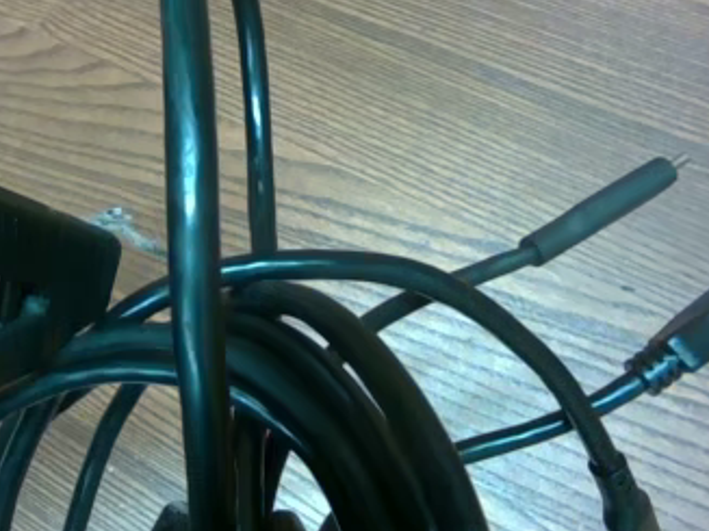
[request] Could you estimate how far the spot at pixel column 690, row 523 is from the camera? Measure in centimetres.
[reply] roughly 35.1 centimetres
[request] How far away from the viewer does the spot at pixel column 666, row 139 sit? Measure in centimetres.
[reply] roughly 40.6 centimetres
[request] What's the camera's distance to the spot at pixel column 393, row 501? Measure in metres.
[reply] roughly 0.098 metres
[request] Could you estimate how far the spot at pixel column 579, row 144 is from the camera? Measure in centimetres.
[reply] roughly 40.5 centimetres
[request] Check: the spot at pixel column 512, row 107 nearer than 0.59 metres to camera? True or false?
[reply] true
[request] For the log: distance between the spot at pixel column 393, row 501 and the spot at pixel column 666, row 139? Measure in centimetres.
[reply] roughly 36.1 centimetres
